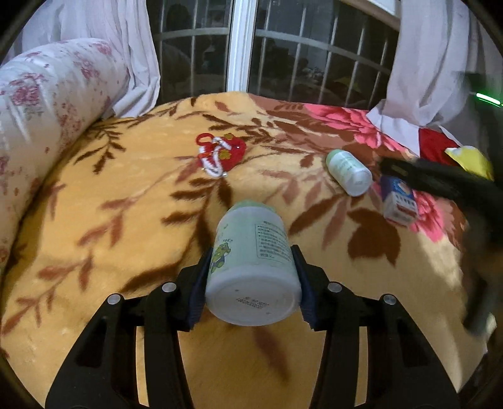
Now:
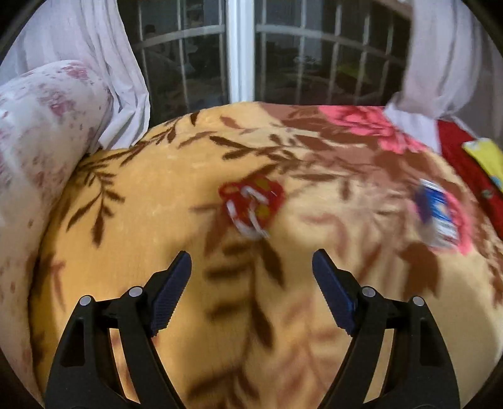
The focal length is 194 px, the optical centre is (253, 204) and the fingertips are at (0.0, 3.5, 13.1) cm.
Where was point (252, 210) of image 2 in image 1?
[216, 152]
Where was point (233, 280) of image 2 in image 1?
[190, 200]
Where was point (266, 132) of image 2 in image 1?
[249, 116]
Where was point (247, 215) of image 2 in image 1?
[212, 156]
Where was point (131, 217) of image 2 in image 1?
[127, 160]
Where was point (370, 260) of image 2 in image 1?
[317, 213]
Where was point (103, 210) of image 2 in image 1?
[107, 154]
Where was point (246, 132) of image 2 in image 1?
[233, 114]
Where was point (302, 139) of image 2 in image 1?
[280, 124]
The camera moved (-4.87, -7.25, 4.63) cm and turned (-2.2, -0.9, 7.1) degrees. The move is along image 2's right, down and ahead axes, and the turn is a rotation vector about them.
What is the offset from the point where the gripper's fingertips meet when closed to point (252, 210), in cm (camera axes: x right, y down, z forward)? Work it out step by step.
In image 1: (216, 152)
Lens distortion: small
Corrected for the turn = (216, 152) rotated by (2.2, 0.9, -7.1) degrees = (212, 149)
Parallax in y = 149 − 210 = -61 px
Pixels from centre = 149 − 204 = -55 px
Depth = (focal length × move down − pixels from centre × move ahead) / parallax = (194 × (-7.25) − (-55) × 4.63) / (-61) = (-1406.5 − (-254.65)) / (-61) = -1151.85 / (-61) = 18.9 cm
Right of the camera = (x − centre x) × depth / focal length = (252 − 253) × 18.9 / 194 = -0.1 cm
Down from the camera = (y − centre y) × depth / focal length = (210 − 204) × 18.9 / 194 = 0.6 cm
Offset = (right, down, depth) − fingertips = (-0.1, 0.6, 18.9) − (0.0, 3.5, 13.1) = (-0.1, -2.9, 5.8) cm
Would closing now pinch that exact spot? no
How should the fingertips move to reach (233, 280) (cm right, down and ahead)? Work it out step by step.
In image 1: (190, 200)
Lens distortion: small
Corrected for the turn = (190, 200) rotated by (2.2, 0.9, -7.1) degrees = (193, 200)
Parallax in y = 200 − 280 = -80 px
Pixels from centre = 200 − 204 = -4 px
Depth = (focal length × move down − pixels from centre × move ahead) / parallax = (194 × (-7.25) − (-4) × 4.63) / (-80) = (-1406.5 − (-18.52)) / (-80) = -1387.98 / (-80) = 17.3 cm
Right of the camera ≈ -1.9 cm
Down from the camera ≈ 7.2 cm
Offset = (right, down, depth) − fingertips = (-1.9, 7.2, 17.3) − (0.0, 3.5, 13.1) = (-1.9, 3.7, 4.2) cm
Would closing now pinch that exact spot? no
